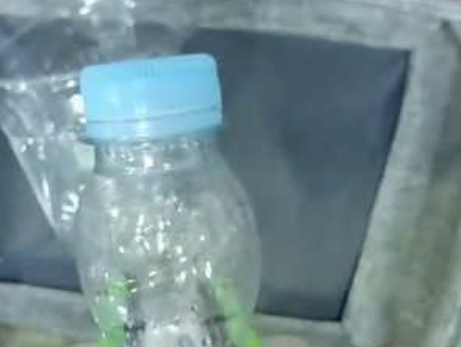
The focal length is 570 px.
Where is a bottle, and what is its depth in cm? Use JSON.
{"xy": [166, 245], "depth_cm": 10.6}
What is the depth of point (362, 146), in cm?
26.6
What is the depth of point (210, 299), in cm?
10.5
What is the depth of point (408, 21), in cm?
23.0
